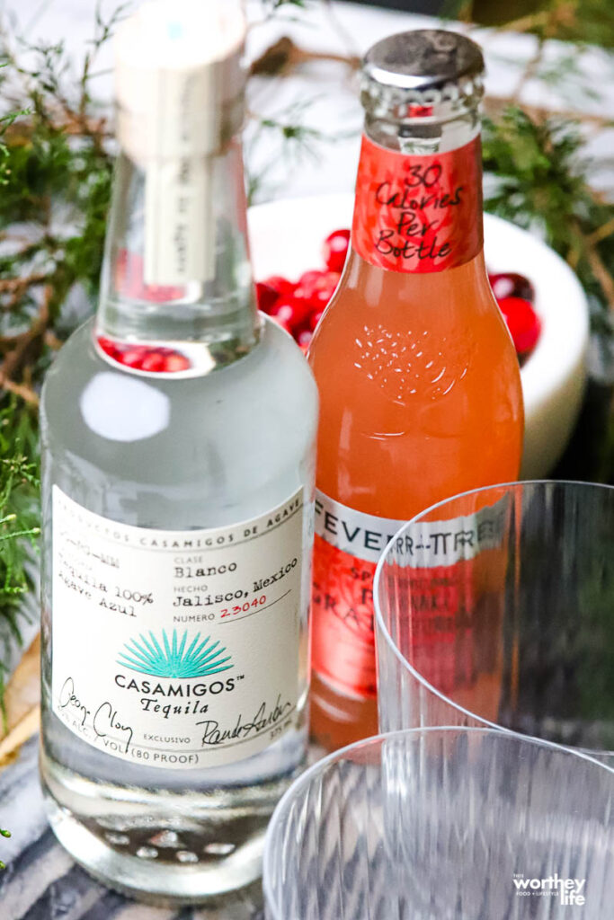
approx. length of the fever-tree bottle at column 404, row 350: 18.5 cm
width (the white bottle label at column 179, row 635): 6.0 cm
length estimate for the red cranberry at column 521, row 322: 1.8 cm
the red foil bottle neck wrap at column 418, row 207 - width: 3.2 cm
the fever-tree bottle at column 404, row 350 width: 5.2 cm
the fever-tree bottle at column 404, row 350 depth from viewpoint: 50.3 cm
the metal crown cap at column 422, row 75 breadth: 2.9 cm
